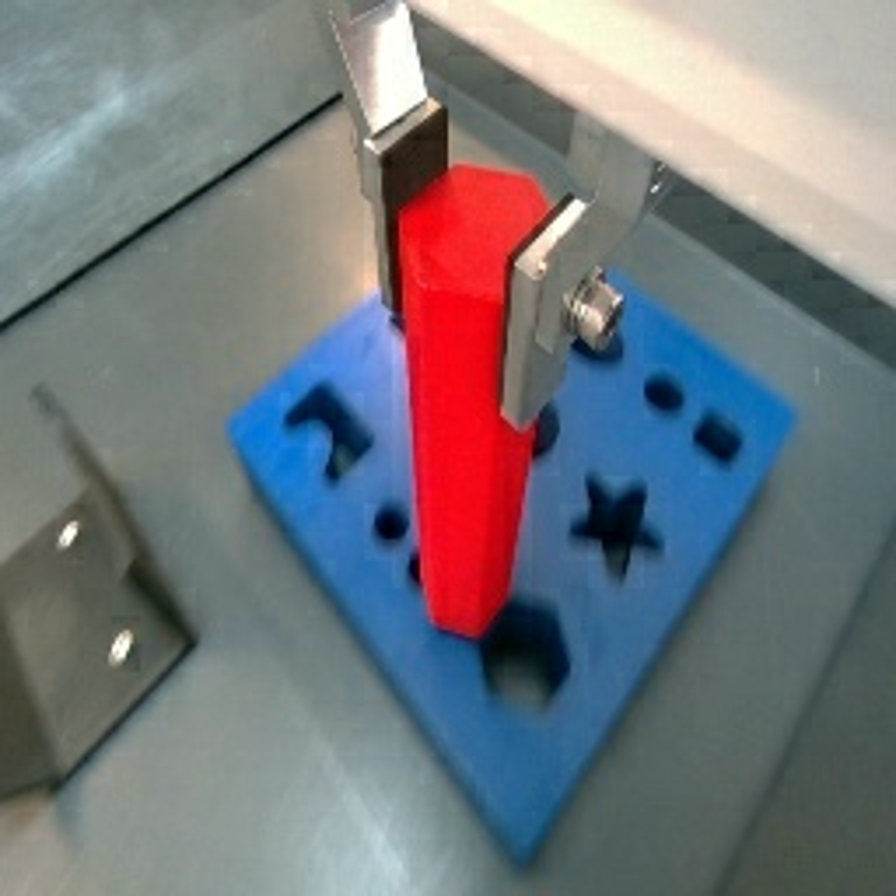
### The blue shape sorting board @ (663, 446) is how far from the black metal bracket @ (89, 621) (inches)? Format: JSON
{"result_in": 12.9}

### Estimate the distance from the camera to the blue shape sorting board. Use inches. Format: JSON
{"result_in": 11.4}

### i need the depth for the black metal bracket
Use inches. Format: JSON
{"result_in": 12.2}

